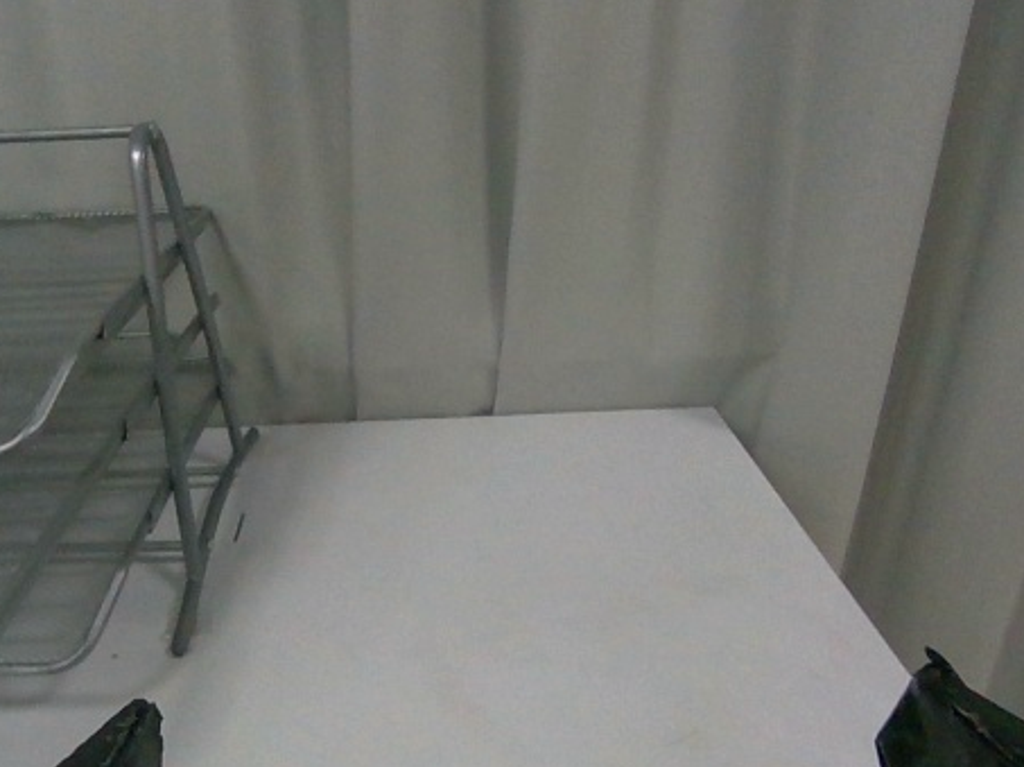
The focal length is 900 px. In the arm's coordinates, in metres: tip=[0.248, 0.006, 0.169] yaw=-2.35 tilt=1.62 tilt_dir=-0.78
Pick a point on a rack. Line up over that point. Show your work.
Rack: at (53, 390)
Going straight down, the gripper lands: below the picture
Error right in the picture ~ -0.180 m
Error up in the picture ~ 0.310 m
Picture right, in the arm's axes = (cos(yaw), sin(yaw)) = (cos(-2.35), sin(-2.35)) = (-0.703, -0.711)
Picture up, in the arm's axes = (-sin(yaw), cos(yaw)) = (0.711, -0.703)
Move = error right * picture right + error up * picture up = -0.180 * (-0.703, -0.711) + 0.310 * (0.711, -0.703) = (0.347, -0.090) m
Target = tip + move = (0.248, 0.006) + (0.347, -0.090) = (0.595, -0.084) m
Distance to move = sqrt(0.347**2 + (-0.090)**2) = 0.358 m
Lined up before the move (within 0.02 m)? 0.358 >= 0.02, so no
